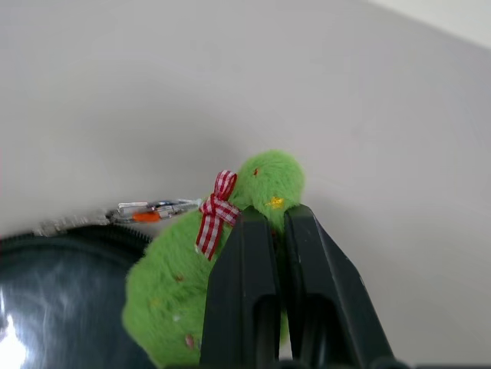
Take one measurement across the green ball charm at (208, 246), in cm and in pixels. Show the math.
Real span ≈ 7.8 cm
Opposite edges: (143, 349), (270, 151)
Span in the image = sqrt((270 - 143)^2 + (349 - 151)^2) = 235 px
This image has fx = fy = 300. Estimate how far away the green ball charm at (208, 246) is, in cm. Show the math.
Depth = focal length * real span / span in the image = 300 * 7.8 / 235 = 10.0 cm
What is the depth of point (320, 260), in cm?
6.8
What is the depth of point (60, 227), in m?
0.155
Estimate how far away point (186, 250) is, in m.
0.098
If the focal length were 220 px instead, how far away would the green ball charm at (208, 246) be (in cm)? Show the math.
Depth = focal length * real span / span in the image = 220 * 7.8 / 235 = 7.3 cm
